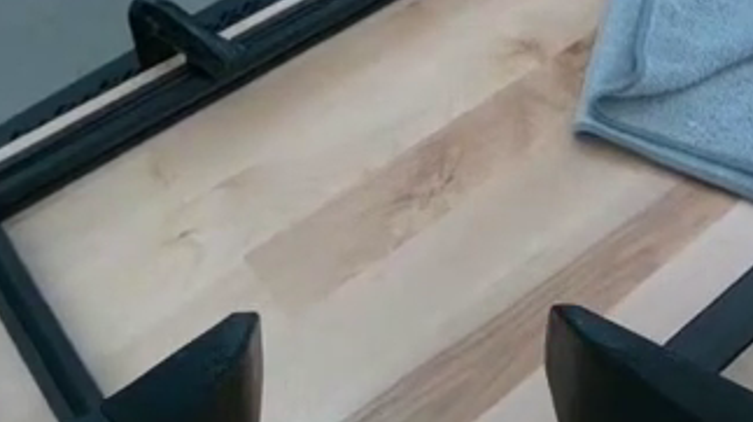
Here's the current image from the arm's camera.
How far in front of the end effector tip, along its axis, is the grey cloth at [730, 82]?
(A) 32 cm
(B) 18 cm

(A)

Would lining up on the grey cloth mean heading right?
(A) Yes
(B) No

(A)

